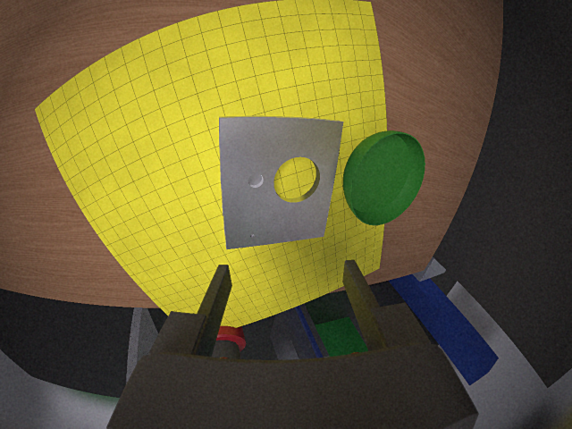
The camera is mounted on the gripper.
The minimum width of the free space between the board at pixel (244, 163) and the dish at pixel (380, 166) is 0.011m.
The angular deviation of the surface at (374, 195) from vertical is 90 deg.
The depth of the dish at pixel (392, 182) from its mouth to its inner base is 0.023m.
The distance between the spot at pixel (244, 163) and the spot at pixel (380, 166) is 0.159m.
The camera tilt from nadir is 36 deg.
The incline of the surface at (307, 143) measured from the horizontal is 0 deg.
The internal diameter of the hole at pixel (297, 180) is 0.049m.
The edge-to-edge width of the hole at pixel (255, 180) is 0.014m.
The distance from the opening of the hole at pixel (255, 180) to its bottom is 0.006m.
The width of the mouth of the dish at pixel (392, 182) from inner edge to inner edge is 0.115m.
